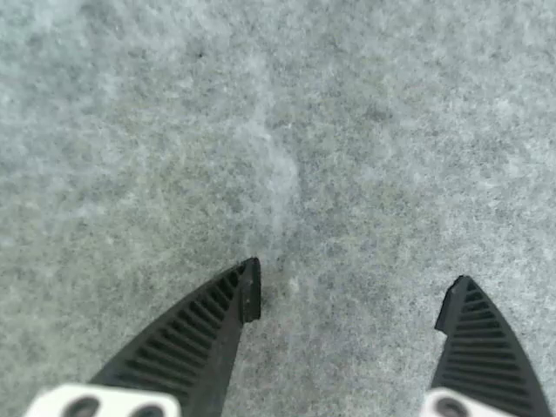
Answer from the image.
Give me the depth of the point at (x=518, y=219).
I'd estimate 15.5 centimetres.
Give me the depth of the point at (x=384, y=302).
I'd estimate 14.1 centimetres.
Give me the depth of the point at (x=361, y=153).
I'd estimate 14.0 centimetres.
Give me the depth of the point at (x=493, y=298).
I'd estimate 15.2 centimetres.
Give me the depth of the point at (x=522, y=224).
I'd estimate 15.6 centimetres.
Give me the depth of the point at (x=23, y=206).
I'd estimate 11.6 centimetres.
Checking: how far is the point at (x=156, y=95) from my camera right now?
Somewhere near 12.4 centimetres.
